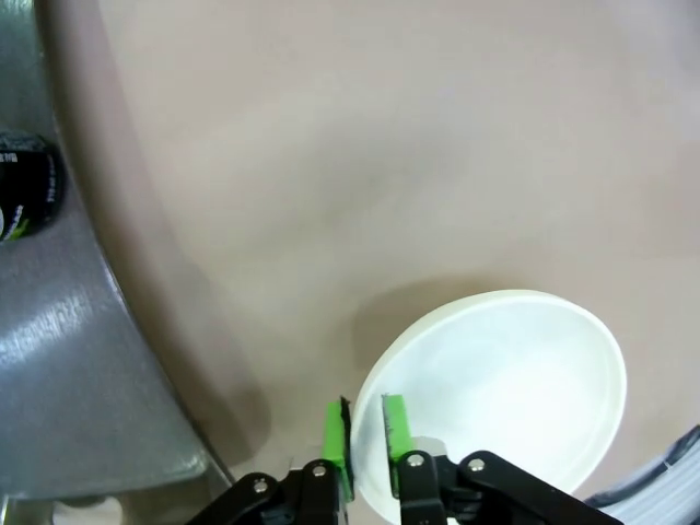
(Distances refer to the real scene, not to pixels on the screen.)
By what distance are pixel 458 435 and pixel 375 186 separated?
0.112m

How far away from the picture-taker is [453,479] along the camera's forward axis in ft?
0.286

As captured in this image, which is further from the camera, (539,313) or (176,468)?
(176,468)

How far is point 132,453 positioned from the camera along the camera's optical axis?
0.597 feet

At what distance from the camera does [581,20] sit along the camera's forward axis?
13.8 cm

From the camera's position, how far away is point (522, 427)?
0.501 feet

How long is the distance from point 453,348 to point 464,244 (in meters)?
0.044

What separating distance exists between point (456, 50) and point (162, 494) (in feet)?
0.885

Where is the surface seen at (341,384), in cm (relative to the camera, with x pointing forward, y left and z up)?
(17.5, 0.4, -5.3)

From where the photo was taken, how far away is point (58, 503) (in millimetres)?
192

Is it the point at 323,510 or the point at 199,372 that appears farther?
the point at 199,372

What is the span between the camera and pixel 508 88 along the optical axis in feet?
0.481

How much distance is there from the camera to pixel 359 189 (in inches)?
6.14

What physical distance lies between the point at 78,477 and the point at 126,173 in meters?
0.197

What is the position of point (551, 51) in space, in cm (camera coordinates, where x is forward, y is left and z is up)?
(14.2, -9.0, 9.7)

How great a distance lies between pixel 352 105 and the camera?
0.148 meters

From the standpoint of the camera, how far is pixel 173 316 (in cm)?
16.6

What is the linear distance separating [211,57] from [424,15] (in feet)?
0.297

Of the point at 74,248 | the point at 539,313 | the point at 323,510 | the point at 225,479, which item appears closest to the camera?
the point at 323,510

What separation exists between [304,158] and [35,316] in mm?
165

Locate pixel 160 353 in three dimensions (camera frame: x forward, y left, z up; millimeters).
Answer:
(170, 90, -40)

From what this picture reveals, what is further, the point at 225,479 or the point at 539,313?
the point at 225,479

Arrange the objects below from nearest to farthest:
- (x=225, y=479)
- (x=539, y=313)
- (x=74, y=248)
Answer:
(x=539, y=313) → (x=74, y=248) → (x=225, y=479)
